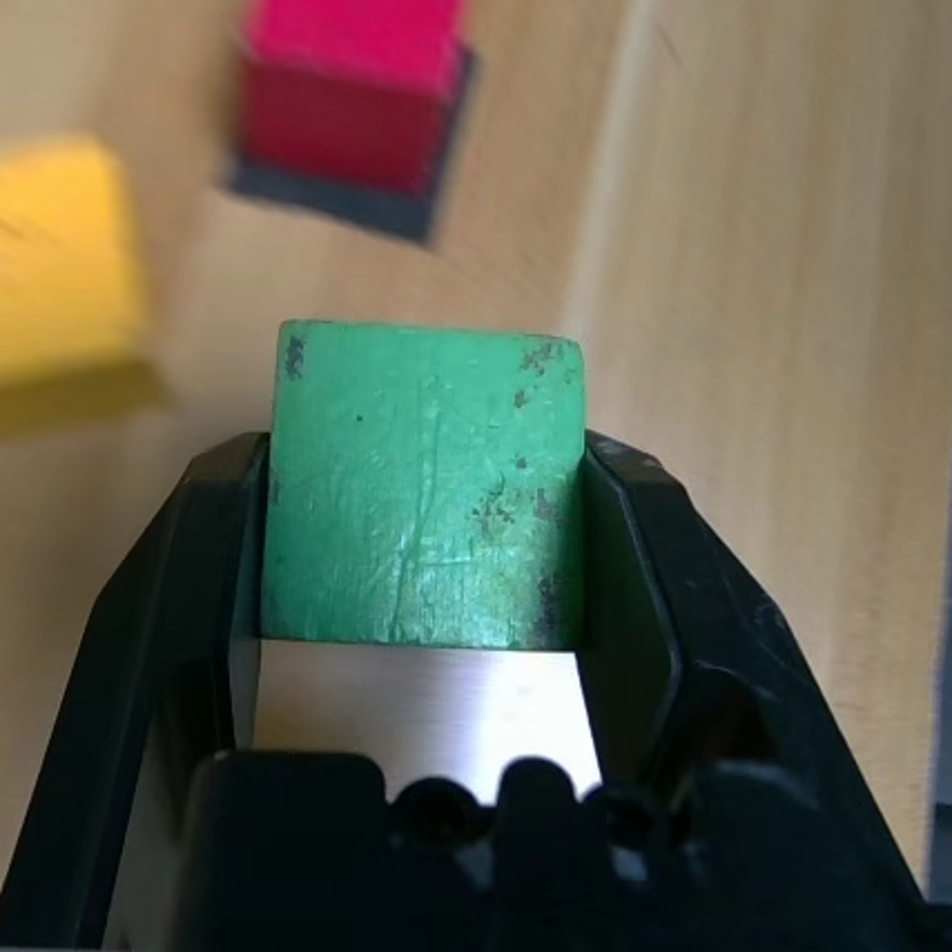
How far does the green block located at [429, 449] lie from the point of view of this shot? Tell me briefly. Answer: I'd say 0.108 m.
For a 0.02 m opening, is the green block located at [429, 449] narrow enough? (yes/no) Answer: No
